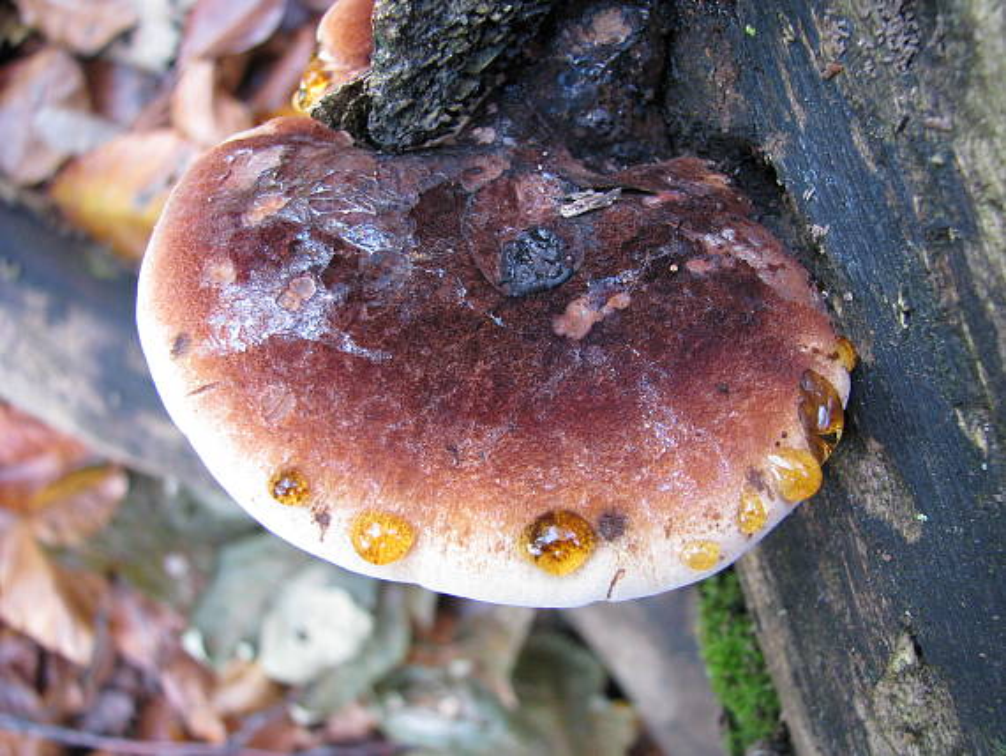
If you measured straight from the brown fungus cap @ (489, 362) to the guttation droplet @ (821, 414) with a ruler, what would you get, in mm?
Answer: 54mm
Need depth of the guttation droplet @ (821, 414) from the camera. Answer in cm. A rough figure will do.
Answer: 19cm
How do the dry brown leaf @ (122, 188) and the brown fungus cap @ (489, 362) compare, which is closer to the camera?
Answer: the brown fungus cap
